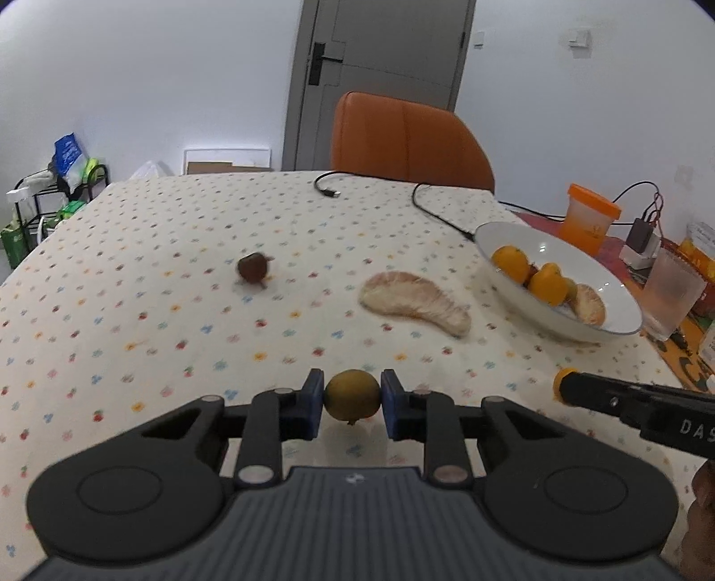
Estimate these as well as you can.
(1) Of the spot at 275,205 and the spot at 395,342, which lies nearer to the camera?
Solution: the spot at 395,342
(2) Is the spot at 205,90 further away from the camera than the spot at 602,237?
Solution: yep
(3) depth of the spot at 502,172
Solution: about 1248mm
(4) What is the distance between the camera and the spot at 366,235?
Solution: about 346mm
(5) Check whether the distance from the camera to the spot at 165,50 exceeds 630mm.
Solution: yep
